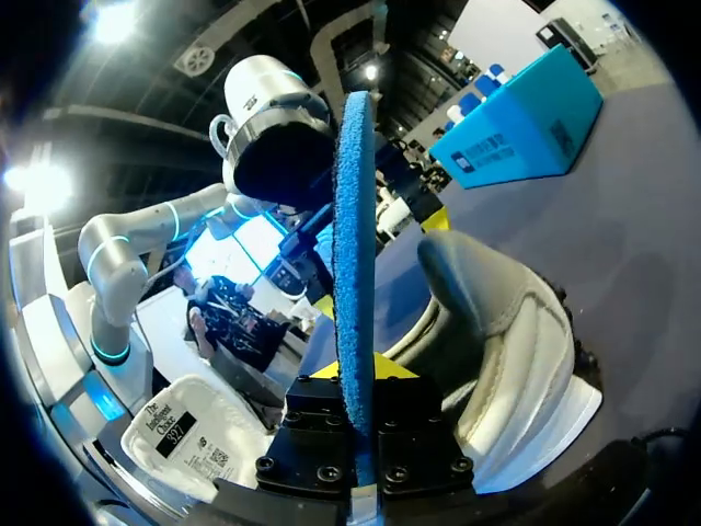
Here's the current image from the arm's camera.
In terms of depth, which comes first from the camera: the surface at <257, 390> or the surface at <454, 189>?
Options: the surface at <454, 189> | the surface at <257, 390>
the surface at <454, 189>
In terms of depth, which comes first from the camera: the surface at <170, 217> or the surface at <190, 135>?
Options: the surface at <170, 217> | the surface at <190, 135>
the surface at <170, 217>
In terms of depth, which comes first from the camera: the surface at <255, 378> or the surface at <321, 72>?
Options: the surface at <255, 378> | the surface at <321, 72>
the surface at <255, 378>
How far from the camera would you say the surface at <215, 317> is?
Options: 1.23 m | 2.04 m
1.23 m
